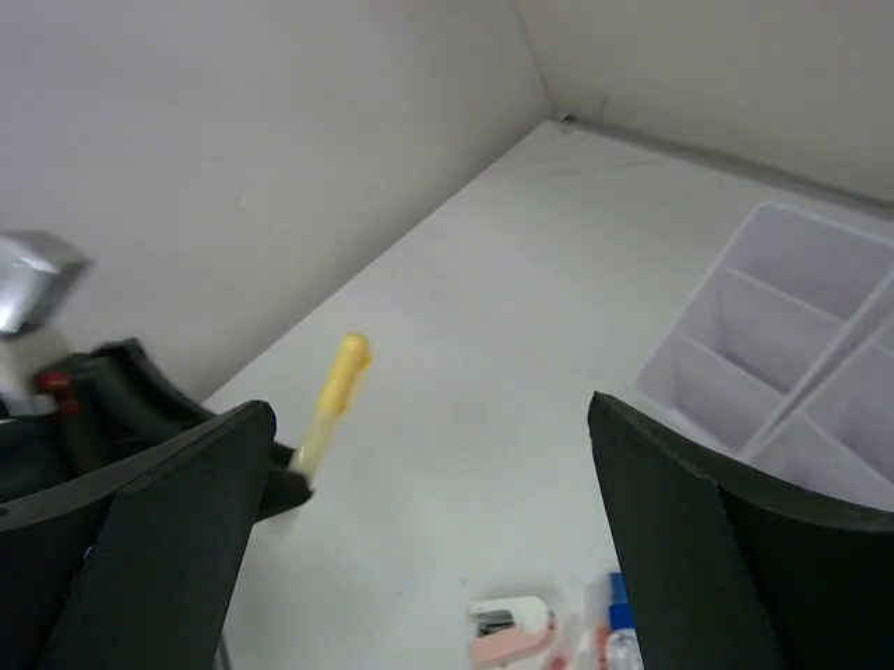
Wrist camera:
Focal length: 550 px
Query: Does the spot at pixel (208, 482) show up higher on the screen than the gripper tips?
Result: No.
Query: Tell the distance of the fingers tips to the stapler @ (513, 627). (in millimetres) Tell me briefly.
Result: The Euclidean distance from the gripper fingertips to the stapler @ (513, 627) is 300 mm.
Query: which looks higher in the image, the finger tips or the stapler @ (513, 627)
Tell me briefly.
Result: In the image, the finger tips appear higher than the stapler @ (513, 627).
